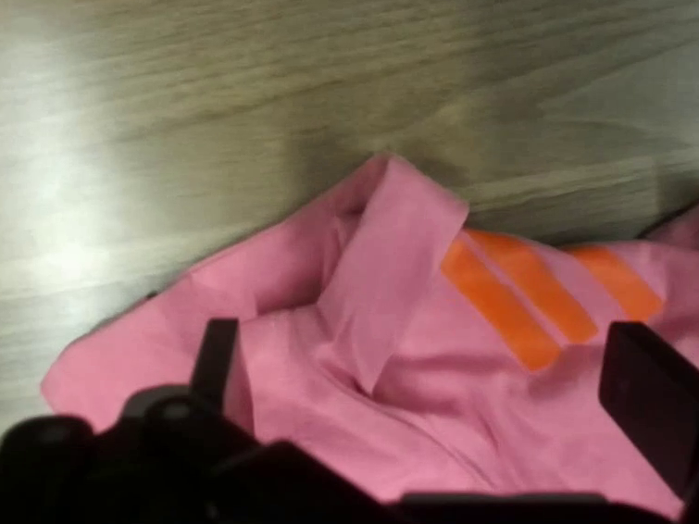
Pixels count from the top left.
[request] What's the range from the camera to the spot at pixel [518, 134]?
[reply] Around 22.9 cm.
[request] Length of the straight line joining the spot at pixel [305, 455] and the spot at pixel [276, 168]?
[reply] Around 14.3 cm.
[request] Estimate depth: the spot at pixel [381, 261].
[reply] Around 19.8 cm.
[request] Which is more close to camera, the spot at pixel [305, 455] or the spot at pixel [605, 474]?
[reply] The spot at pixel [305, 455].
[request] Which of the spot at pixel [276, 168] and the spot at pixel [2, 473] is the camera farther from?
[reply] The spot at pixel [276, 168].
